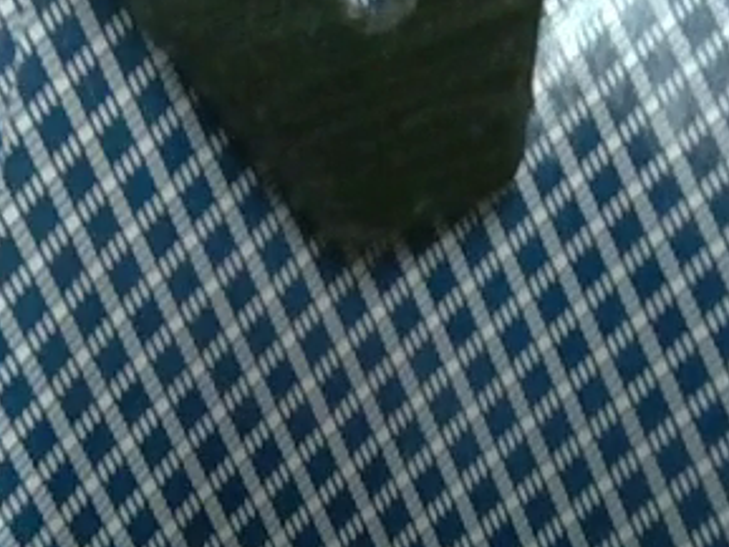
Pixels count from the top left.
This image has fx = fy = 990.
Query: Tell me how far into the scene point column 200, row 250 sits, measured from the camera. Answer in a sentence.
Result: The range from the camera to point column 200, row 250 is 7 cm.
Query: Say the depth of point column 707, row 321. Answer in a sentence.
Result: The estimated depth of point column 707, row 321 from the camera is 7 cm.
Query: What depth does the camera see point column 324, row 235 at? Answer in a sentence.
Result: The image puts point column 324, row 235 at a depth of 7 cm.
